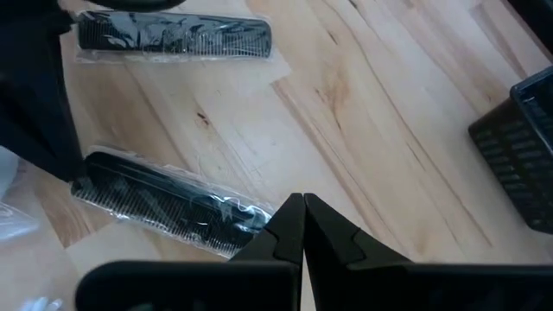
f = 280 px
Operator: Which is the more distant of point [208, 58] and point [40, 206]?
Robot: Of point [208, 58] and point [40, 206], the one with the larger depth is point [208, 58].
Operator: Looking at this photo, is point [185, 277] farther from the camera than the black comb at [165, 207]?
Robot: no
Operator: Compute the norm of the vector from the black comb at [165, 207] to point [185, 277]. (in inches)
Robot: The black comb at [165, 207] and point [185, 277] are 5.6 in apart.
Operator: Distance from camera to point [535, 130]: does it exceed 3 in?
Robot: yes
